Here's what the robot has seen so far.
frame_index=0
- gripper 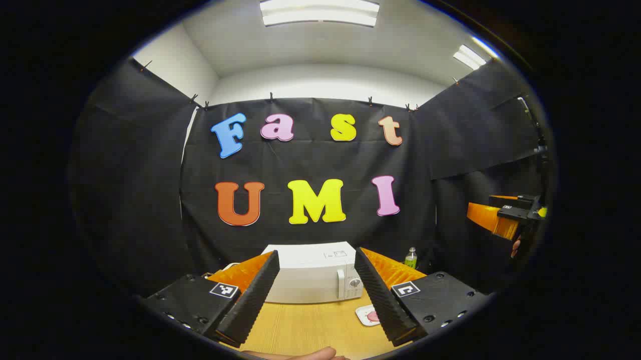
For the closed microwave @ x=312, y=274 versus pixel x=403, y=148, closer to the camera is the closed microwave @ x=312, y=274.
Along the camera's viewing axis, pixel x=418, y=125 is 1004 millimeters out.
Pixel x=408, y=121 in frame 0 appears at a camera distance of 1026 millimeters.
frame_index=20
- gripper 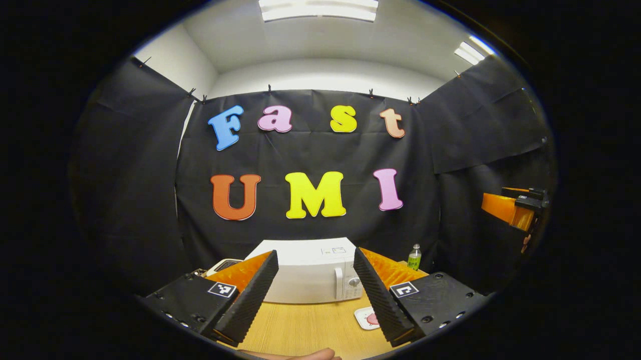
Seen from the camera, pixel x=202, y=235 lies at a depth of 700 millimeters.
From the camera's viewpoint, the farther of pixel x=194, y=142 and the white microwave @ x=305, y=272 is pixel x=194, y=142.
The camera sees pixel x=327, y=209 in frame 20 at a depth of 862 millimeters.
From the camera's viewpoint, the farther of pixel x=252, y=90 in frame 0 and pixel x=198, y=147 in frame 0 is pixel x=252, y=90 in frame 0.
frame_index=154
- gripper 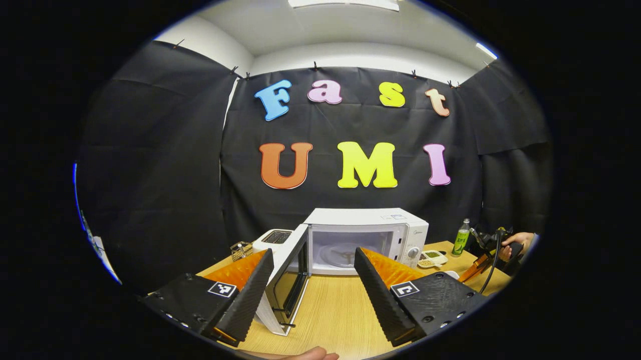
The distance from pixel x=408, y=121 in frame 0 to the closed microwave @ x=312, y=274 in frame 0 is 1279 millimeters.
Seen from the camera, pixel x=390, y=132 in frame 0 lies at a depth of 1011 millimeters.
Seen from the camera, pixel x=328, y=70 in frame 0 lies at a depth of 1538 millimeters.
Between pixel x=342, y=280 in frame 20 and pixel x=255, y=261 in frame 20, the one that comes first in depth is pixel x=255, y=261 in frame 20.
